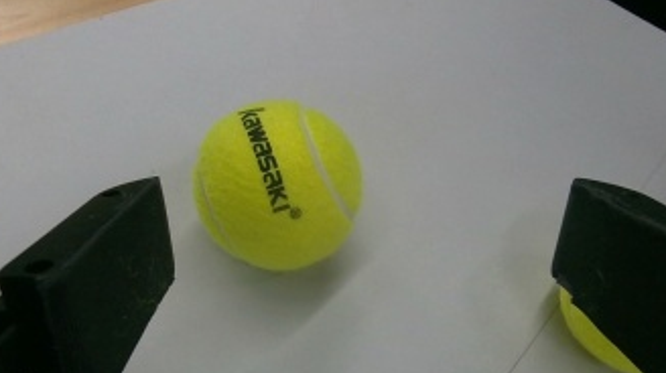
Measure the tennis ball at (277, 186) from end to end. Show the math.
Actual span ≈ 6.1 cm
Edges: (277, 100), (277, 268)
Apparent span = 268 - 100 = 168 px
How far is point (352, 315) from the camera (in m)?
0.19
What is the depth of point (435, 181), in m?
0.24
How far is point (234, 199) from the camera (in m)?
0.15
